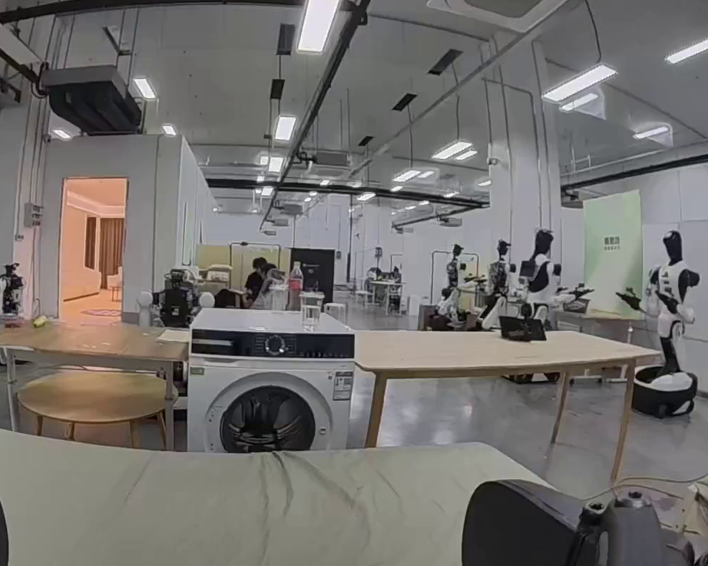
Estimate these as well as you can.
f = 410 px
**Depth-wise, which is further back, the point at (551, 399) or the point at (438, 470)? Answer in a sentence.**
My answer is the point at (551, 399).

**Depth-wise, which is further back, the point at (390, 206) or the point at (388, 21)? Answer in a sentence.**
My answer is the point at (390, 206).

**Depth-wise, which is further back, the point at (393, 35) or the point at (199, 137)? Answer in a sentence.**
My answer is the point at (199, 137).

